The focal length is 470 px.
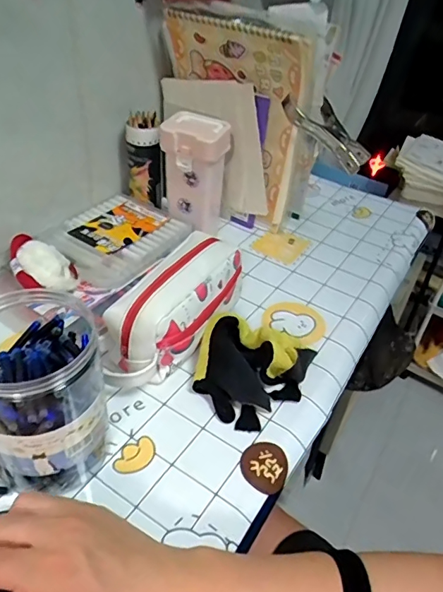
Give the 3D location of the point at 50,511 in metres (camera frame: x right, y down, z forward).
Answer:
(-0.124, 0.157, 0.339)

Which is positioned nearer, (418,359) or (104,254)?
(104,254)

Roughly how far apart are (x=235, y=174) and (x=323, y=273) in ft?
0.67

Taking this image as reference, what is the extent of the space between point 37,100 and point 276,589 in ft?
1.79

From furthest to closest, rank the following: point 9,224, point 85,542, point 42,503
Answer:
point 9,224
point 42,503
point 85,542

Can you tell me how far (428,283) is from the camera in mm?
1471

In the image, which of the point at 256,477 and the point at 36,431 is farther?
the point at 256,477

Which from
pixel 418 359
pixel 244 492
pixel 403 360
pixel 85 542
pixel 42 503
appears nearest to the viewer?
pixel 85 542

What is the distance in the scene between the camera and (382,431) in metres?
1.64

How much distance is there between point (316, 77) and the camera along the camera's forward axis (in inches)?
24.31

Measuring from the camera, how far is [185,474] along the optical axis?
42.5 cm

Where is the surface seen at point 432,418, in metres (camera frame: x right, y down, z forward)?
(0.726, 0.422, 1.608)

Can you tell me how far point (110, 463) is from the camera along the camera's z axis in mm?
426

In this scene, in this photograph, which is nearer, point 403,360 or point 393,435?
point 403,360

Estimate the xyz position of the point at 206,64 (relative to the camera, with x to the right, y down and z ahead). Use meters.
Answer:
(-0.021, -0.322, 0.649)

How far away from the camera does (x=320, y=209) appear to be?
0.83 metres

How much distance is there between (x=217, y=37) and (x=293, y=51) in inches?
4.16

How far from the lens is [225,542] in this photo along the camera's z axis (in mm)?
384

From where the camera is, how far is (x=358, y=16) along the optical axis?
1245mm

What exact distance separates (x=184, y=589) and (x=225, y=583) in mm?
29

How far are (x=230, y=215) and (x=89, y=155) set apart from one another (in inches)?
9.55

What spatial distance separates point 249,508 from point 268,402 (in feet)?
0.37

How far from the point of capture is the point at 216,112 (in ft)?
2.21
